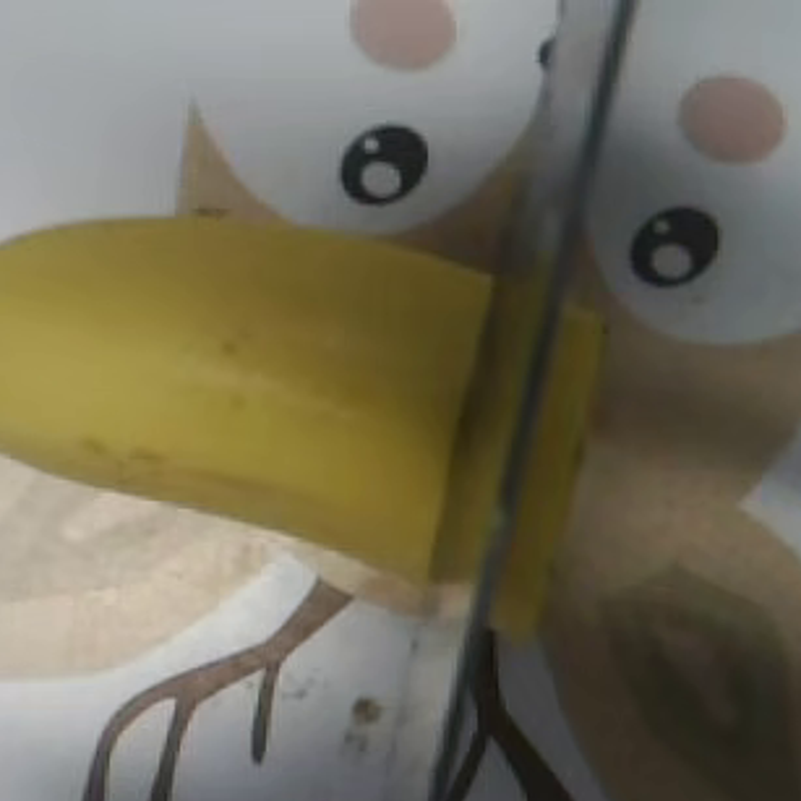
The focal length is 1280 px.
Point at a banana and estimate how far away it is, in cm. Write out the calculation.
Location: (191, 392)
Endpoints: (167, 499), (251, 225)
Apparent size = √((251 − 167)² + (499 − 225)²) = 287 px
True size ≈ 3.1 cm
Distance = focal length × true size ÷ apparent size = 1280 × 3.1 ÷ 287 = 13.8 cm
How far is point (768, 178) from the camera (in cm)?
16.1
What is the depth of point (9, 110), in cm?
16.2
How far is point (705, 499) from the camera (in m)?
0.164
